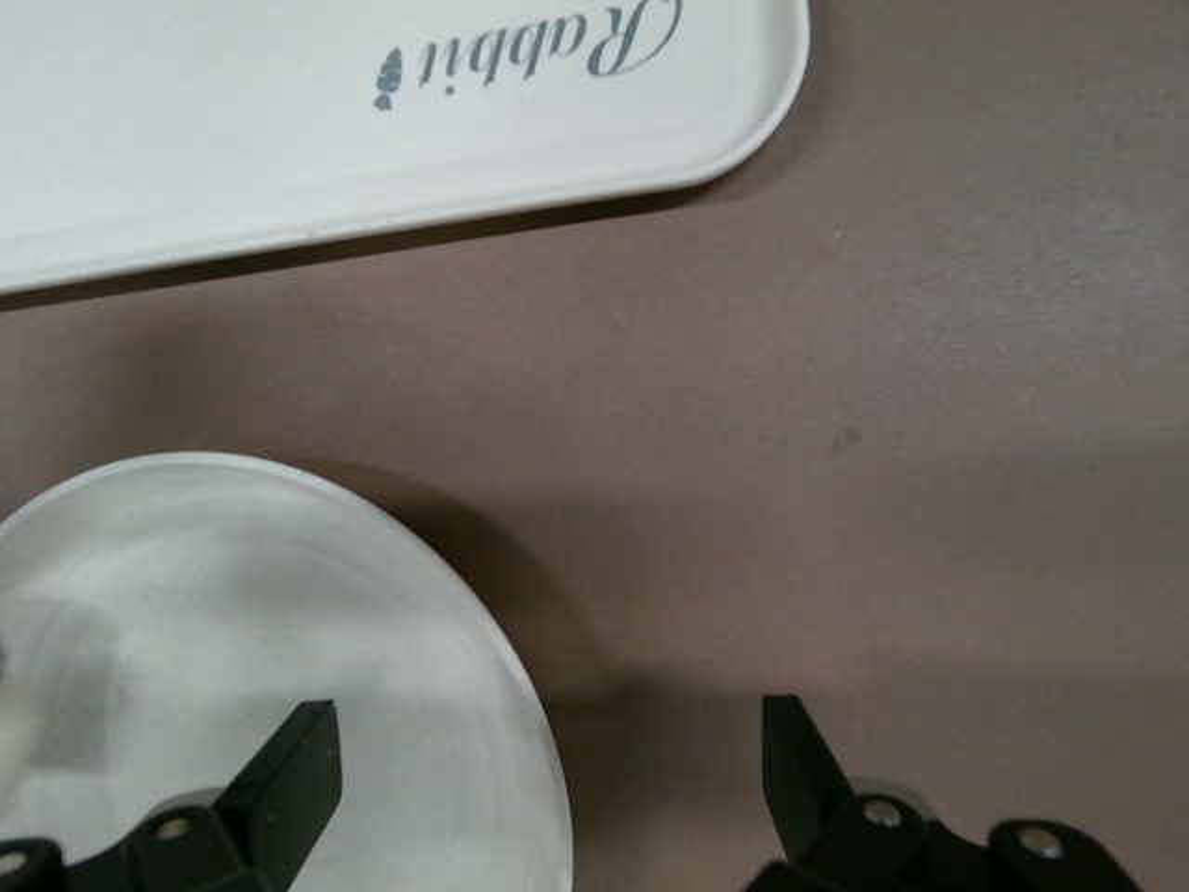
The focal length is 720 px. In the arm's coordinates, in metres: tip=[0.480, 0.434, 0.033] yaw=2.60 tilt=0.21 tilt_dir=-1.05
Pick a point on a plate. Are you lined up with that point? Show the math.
Plate: at (192, 593)
Going straight down, the gripper lands at: (580, 666)
Error right in the image ≈ -0.114 m
Error up in the image ≈ 0.018 m
Image right, in the arm's axes = (cos(yaw), sin(yaw)) = (cos(2.60), sin(2.60)) = (-0.857, 0.516)
Image up, in the arm's axes = (-sin(yaw), cos(yaw)) = (-0.516, -0.857)
Move = error right × image right + error up × image up = -0.114 × (-0.857, 0.516) + 0.018 × (-0.516, -0.857) = (0.088, -0.074) m
New position = tip + move = (0.480, 0.434) + (0.088, -0.074) = (0.568, 0.360) m
Length of the move = √(0.088² + (-0.074)²) = 0.115 m
Lined up (within 0.02 m)? 0.115 ≥ 0.02, so no
